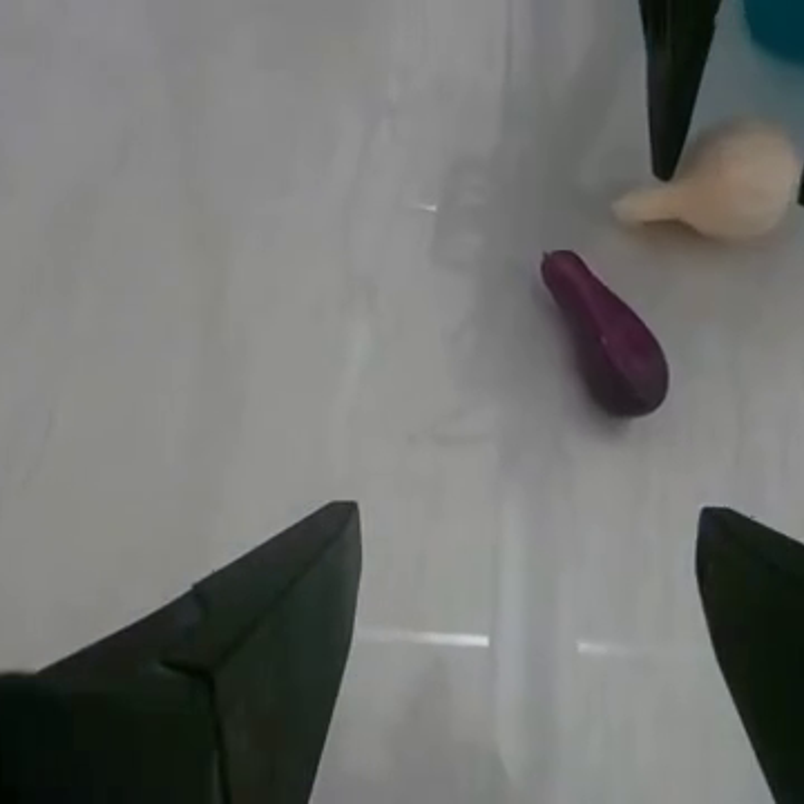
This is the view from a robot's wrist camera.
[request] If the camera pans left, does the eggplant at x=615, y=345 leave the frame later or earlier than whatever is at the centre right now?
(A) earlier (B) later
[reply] (A)
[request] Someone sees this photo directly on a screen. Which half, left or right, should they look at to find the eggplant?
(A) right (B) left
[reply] (A)
